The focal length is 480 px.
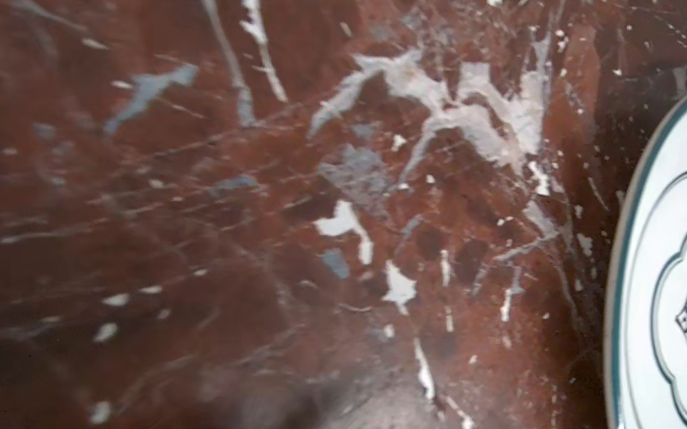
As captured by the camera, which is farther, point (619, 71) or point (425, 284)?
point (619, 71)

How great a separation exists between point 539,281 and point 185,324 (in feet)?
0.36

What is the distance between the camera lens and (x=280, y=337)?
12.1 centimetres

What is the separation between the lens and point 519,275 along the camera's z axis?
154 millimetres

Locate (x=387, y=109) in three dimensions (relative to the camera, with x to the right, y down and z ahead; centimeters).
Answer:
(1.3, -2.7, 13.8)

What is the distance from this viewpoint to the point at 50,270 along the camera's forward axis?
105 mm

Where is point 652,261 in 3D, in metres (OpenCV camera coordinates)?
(0.126, 0.017, 0.177)

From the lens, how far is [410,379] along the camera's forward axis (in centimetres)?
13.5

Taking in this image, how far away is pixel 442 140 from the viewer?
0.475 ft

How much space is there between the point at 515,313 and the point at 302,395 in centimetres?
7.4

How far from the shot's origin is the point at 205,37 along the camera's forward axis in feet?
0.39

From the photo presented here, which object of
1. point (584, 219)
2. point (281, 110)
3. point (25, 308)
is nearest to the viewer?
point (25, 308)

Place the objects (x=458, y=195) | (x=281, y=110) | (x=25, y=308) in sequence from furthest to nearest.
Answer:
(x=458, y=195) > (x=281, y=110) > (x=25, y=308)

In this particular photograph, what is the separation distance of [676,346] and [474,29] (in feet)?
0.50

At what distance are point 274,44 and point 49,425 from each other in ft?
0.29

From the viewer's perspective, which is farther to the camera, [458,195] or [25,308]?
[458,195]

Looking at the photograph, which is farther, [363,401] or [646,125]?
[646,125]

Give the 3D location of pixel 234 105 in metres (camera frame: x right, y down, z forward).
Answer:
(-0.023, -0.023, 0.121)

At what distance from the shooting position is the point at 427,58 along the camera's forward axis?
14.5cm

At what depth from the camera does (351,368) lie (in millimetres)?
128

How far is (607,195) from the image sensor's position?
17.7 cm

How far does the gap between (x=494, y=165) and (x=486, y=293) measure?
0.04 m

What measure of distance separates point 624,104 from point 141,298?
0.602 feet
